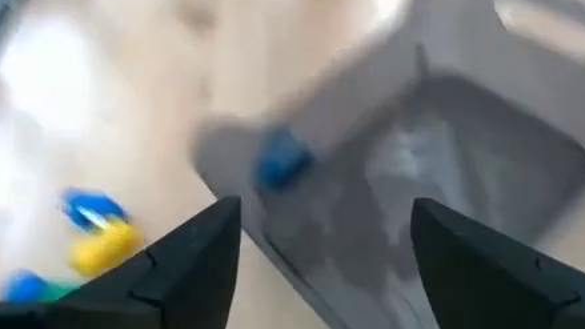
Question: Which one is more in the foreground, point (295, 260) or point (208, 87)?
Answer: Point (295, 260).

Question: Point (91, 233) vs point (244, 307): is the first one farther from the camera?
Answer: Yes.

Question: Who's closer to the camera, point (529, 19) or point (296, 201)?
Answer: Point (296, 201).

Question: What's the camera depth reading for point (331, 235)?
Answer: 253 mm.

Question: How far off is point (529, 19) from point (295, 260)?
Answer: 252 mm.

Question: I want to know how far point (244, 307) is from point (296, 201).
Answer: 69 mm.

